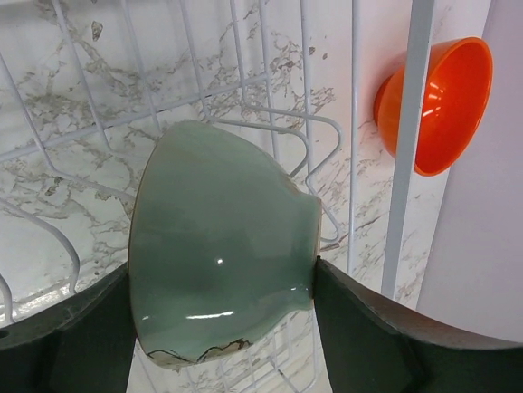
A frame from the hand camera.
Q1. Starting at the middle of the photo, does the path to the orange bowl @ (460, 76) head away from or towards the right border?
A1. towards

Q2. Mirror this picture across its horizontal midline: is the orange bowl @ (460, 76) now left or right of centre?
A2. right

